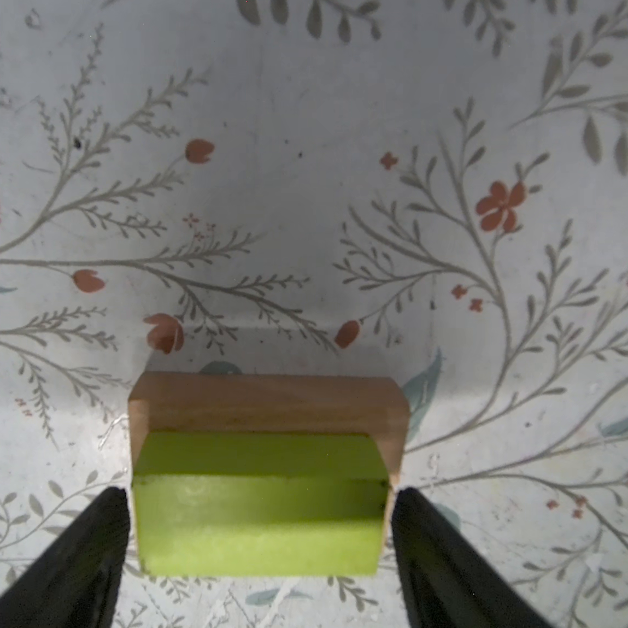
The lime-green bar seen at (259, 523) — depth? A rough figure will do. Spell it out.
Nine centimetres
